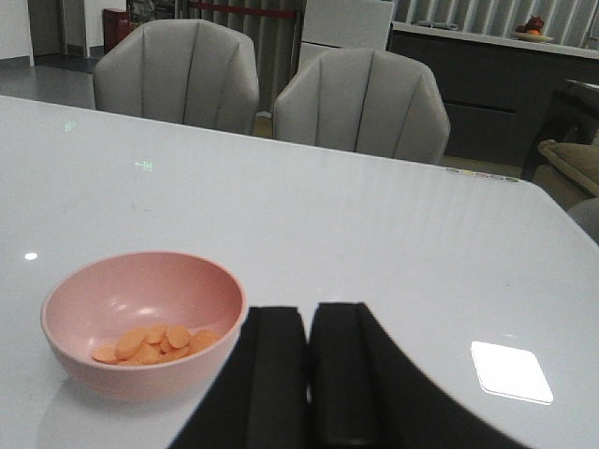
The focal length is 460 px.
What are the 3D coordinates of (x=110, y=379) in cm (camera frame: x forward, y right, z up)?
(27.1, -10.8, -9.7)

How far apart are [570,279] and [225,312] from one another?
0.427 m

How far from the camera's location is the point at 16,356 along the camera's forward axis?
1.114ft

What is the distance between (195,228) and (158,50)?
966 millimetres

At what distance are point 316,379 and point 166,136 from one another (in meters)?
0.823

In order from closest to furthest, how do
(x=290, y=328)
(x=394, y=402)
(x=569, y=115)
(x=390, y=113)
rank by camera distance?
(x=394, y=402) → (x=290, y=328) → (x=390, y=113) → (x=569, y=115)

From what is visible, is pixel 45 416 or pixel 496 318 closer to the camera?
pixel 45 416

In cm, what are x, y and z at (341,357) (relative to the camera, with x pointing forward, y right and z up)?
(9.7, 0.9, -3.0)

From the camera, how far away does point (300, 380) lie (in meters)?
0.091

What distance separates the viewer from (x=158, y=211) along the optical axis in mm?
577

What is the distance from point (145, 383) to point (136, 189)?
399 mm

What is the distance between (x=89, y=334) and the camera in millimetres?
345

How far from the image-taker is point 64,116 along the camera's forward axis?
0.889 meters

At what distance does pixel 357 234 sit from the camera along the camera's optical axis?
1.932ft

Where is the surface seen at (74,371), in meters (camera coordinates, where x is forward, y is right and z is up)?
(0.280, -0.134, -0.095)

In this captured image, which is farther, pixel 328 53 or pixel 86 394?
pixel 328 53

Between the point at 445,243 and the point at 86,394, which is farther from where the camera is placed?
the point at 445,243

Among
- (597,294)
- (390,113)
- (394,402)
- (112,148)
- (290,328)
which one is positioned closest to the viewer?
(394,402)

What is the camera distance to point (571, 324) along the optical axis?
0.468m

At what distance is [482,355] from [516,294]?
0.132 metres

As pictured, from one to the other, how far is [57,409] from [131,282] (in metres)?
0.104

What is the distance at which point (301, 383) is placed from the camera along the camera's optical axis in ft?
0.297

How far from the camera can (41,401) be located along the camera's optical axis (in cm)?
30.7
